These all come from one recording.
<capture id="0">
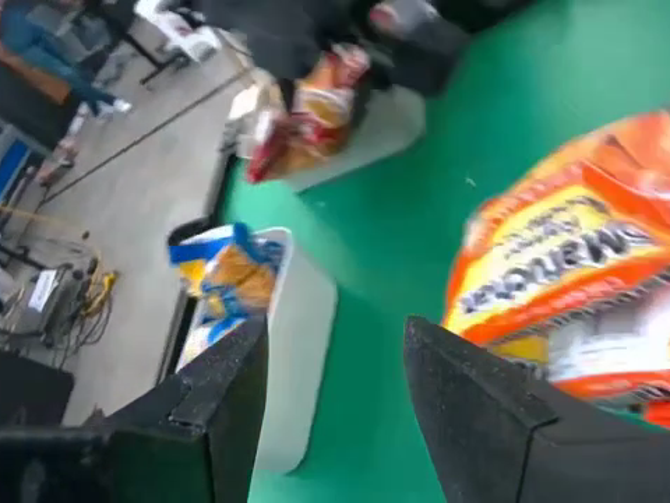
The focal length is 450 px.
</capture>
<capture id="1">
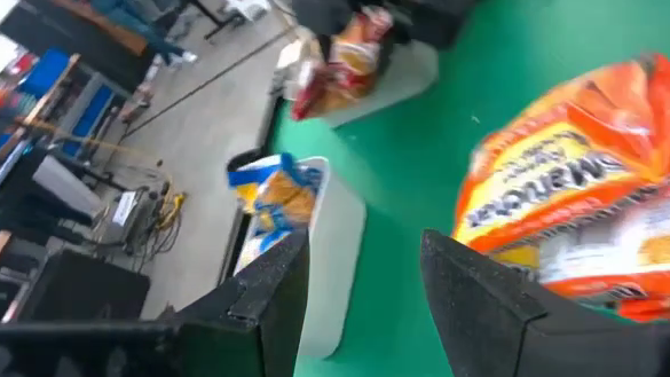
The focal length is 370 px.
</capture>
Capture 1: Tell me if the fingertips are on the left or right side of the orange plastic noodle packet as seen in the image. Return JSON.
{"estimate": "left"}
